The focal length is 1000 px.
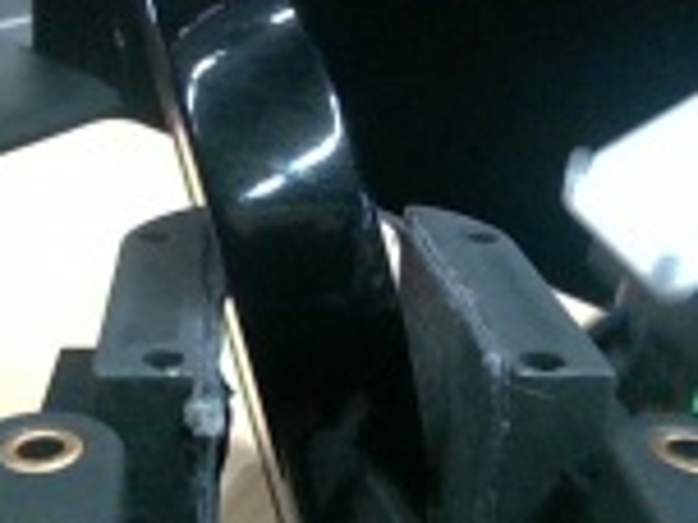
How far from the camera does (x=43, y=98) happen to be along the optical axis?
1.224m

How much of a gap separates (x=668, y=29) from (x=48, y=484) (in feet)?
3.032

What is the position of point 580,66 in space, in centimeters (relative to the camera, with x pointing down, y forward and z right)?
(-18.2, 96.4, 21.1)

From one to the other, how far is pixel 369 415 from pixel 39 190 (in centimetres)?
61.8

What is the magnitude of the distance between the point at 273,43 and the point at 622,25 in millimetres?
892

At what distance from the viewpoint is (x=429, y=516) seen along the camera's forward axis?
0.093 meters

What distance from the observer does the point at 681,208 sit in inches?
10.04

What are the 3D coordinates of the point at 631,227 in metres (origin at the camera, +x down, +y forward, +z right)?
(-0.009, 0.260, 0.069)

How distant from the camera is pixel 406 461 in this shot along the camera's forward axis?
3.64 inches

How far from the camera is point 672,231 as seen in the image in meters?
0.253

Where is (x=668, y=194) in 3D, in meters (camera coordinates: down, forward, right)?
(-0.017, 0.260, 0.078)

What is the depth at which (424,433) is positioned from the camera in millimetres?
93

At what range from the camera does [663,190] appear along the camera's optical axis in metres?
0.263

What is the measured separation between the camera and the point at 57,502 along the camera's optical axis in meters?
0.063

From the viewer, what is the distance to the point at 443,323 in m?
0.090
